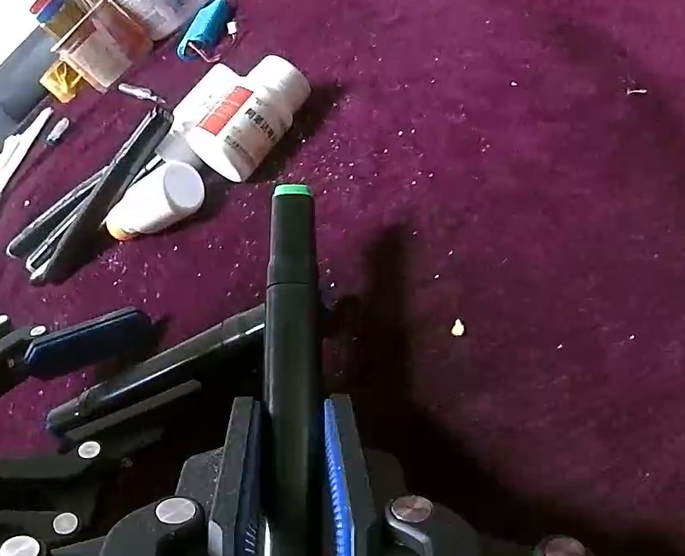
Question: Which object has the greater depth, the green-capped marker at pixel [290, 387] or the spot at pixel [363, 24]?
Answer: The spot at pixel [363, 24]

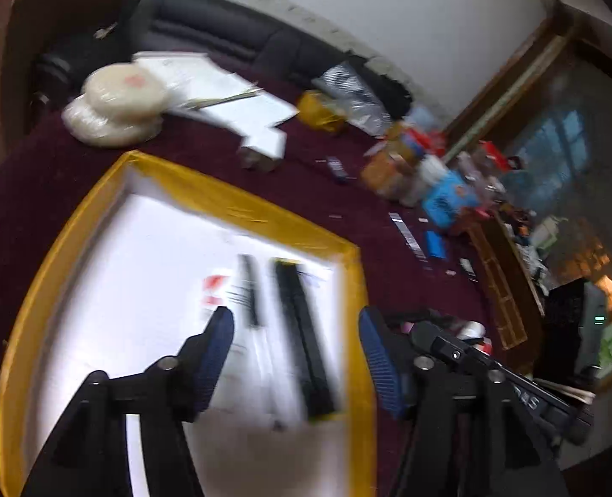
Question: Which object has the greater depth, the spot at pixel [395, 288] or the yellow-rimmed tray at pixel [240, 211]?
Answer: The spot at pixel [395, 288]

